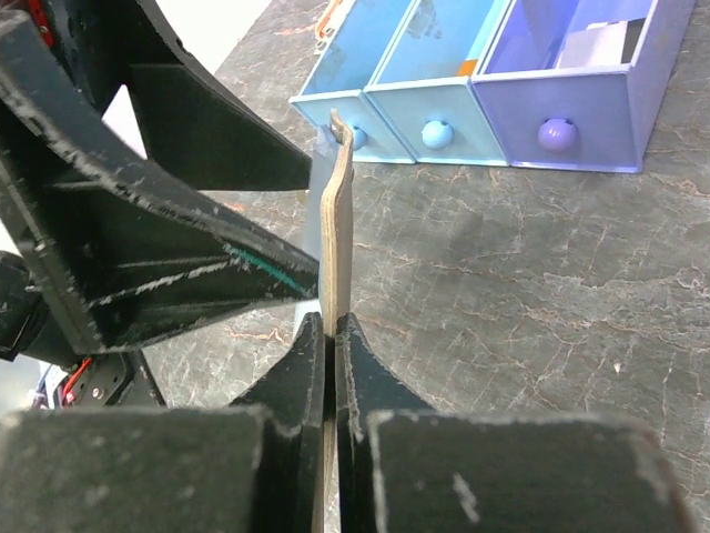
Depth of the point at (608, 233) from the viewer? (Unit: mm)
The camera is separated from the point at (608, 233) by 257 mm.
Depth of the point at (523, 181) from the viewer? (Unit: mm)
The camera is separated from the point at (523, 181) by 302 mm.
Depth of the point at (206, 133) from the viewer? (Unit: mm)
The camera is separated from the point at (206, 133) by 207 mm.
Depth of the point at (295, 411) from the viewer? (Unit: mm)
The camera is separated from the point at (295, 411) by 75 mm.
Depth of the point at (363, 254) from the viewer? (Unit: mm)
The camera is separated from the point at (363, 254) by 348 mm.
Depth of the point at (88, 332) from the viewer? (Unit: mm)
The camera is separated from the point at (88, 332) by 144 mm.
